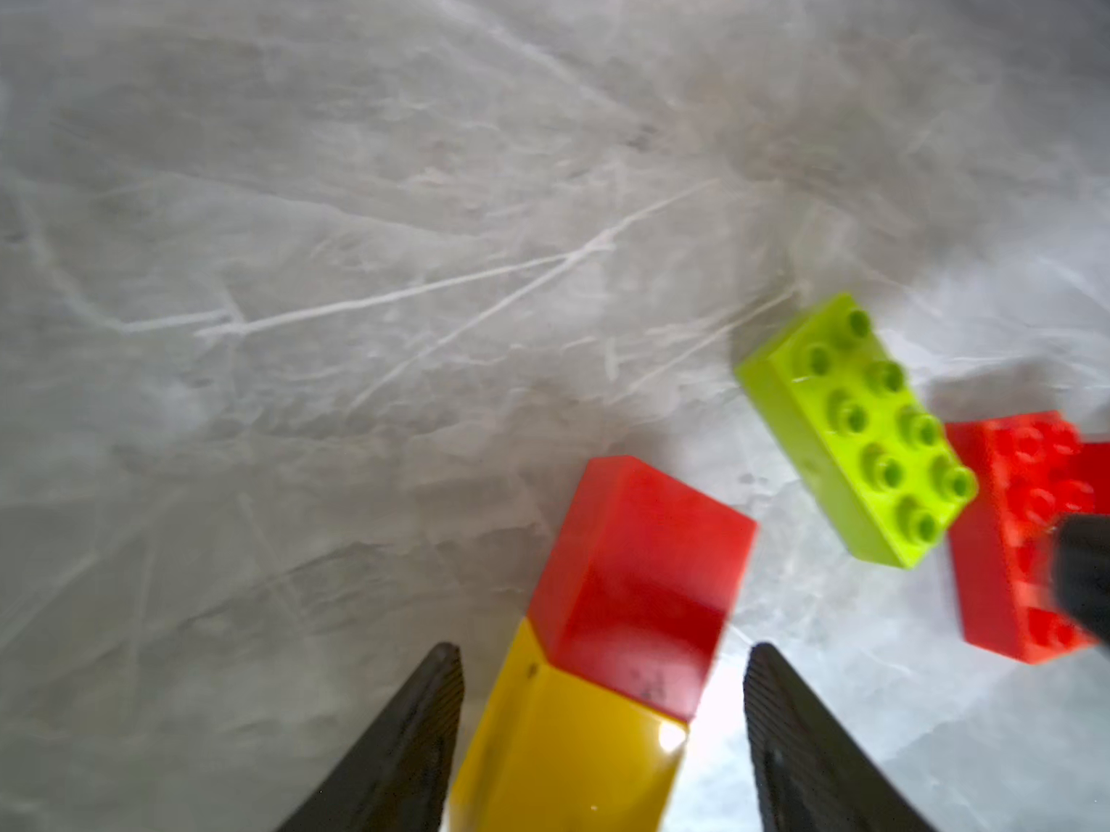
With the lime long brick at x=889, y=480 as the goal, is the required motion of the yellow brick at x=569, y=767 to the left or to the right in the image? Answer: Right
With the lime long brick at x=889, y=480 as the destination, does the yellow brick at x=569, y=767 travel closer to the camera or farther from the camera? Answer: Farther
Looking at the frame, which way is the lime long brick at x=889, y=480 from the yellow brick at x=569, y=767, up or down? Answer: Up
